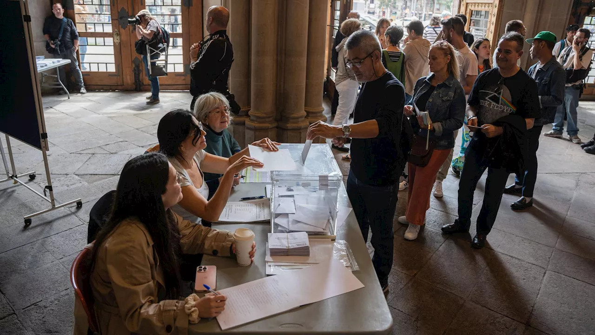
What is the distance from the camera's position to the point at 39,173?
489 cm

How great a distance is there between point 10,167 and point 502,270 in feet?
17.0

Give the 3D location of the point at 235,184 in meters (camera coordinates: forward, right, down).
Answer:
(2.73, -0.39, 0.11)

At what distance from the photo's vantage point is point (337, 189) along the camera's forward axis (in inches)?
85.0

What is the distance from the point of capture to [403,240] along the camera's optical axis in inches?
145

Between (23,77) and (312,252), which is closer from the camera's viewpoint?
(312,252)

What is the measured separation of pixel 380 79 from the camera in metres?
2.38

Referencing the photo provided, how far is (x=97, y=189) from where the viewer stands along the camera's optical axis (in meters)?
4.50

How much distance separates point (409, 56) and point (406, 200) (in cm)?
161

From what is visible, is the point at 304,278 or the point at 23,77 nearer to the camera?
the point at 304,278

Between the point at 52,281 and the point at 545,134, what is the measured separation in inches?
279

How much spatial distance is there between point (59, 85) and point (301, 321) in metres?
8.60

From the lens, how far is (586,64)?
627cm

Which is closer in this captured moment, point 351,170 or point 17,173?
point 351,170

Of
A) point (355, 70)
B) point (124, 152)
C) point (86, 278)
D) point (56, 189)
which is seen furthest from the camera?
point (124, 152)

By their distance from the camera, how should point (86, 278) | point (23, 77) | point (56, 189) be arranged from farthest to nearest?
point (56, 189), point (23, 77), point (86, 278)

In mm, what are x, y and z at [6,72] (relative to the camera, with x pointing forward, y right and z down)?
(3631, -2423, -787)

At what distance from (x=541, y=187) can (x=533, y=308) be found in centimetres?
255

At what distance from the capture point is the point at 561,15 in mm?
7438

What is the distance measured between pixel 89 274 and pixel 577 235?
400cm

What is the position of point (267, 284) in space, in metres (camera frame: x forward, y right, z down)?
(1.75, -0.12, 0.47)

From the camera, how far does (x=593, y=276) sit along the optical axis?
10.8 ft

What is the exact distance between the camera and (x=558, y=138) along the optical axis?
6.87 m
